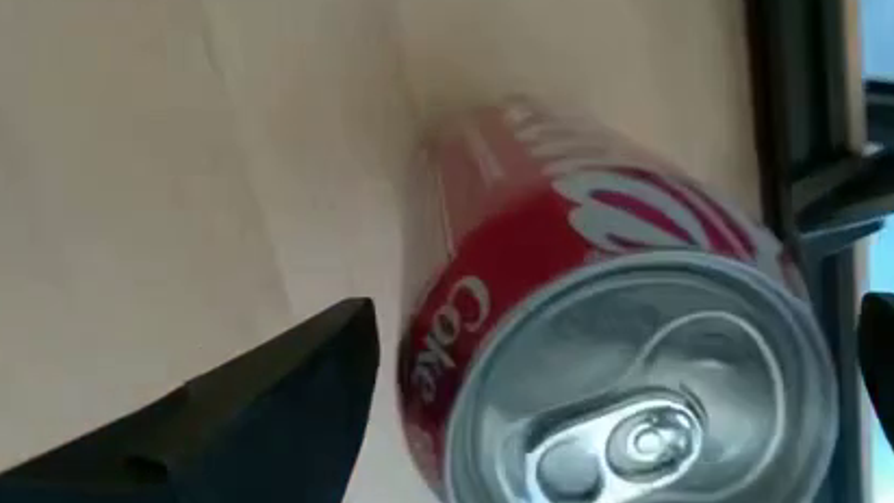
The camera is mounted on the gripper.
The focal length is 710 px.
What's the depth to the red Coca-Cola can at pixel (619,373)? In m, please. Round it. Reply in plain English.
Maybe 0.09 m.

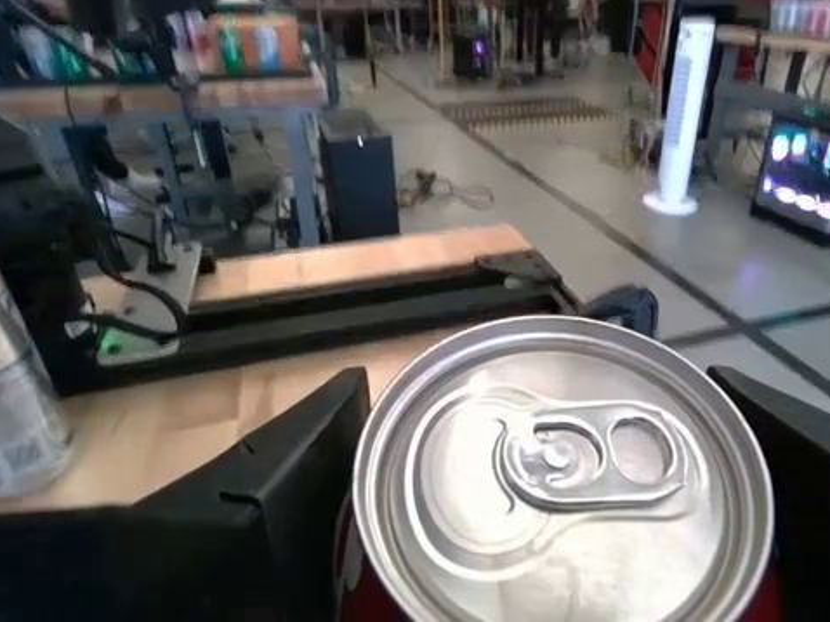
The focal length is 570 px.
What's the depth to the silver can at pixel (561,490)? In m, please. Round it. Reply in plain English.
Maybe 0.07 m.

